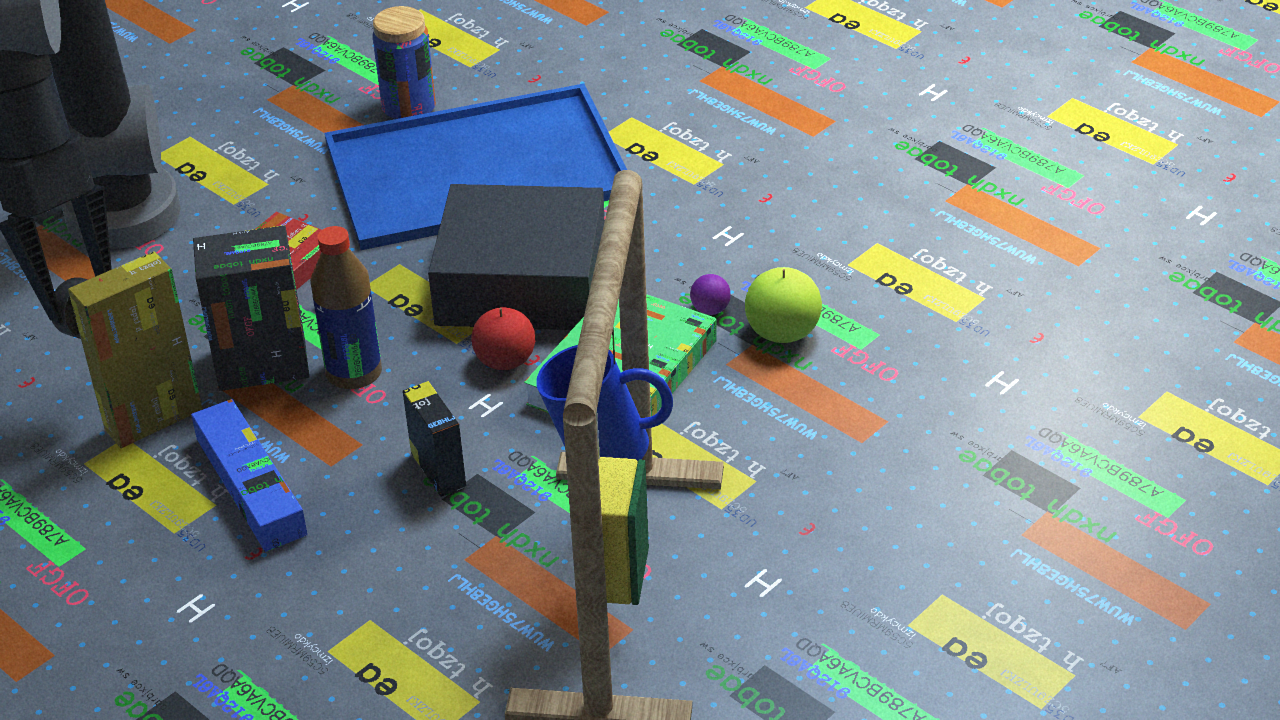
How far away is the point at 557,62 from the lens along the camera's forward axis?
105.32 inches

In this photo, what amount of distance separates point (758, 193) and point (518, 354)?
1.311 feet

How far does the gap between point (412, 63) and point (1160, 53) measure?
0.90 metres

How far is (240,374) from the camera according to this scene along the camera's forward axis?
7.298 feet

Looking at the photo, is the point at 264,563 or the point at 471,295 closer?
the point at 264,563

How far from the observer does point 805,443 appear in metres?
2.15

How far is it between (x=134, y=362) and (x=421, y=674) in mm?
447

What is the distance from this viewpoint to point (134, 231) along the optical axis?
240.5 centimetres

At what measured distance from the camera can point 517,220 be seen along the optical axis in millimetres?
2317

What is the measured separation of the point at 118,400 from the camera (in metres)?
2.14

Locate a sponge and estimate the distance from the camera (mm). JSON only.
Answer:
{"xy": [624, 527], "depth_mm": 1748}

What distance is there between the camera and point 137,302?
208.8 centimetres

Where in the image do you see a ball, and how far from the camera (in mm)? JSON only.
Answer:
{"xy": [710, 294], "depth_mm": 2272}

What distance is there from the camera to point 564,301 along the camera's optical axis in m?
2.27

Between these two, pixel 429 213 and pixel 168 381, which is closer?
pixel 168 381

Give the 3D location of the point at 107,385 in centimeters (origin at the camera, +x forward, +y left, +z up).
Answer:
(211.9, 51.6, -2.5)

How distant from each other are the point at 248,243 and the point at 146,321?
136 mm

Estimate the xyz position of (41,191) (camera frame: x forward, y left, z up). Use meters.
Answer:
(2.045, 0.560, 0.158)
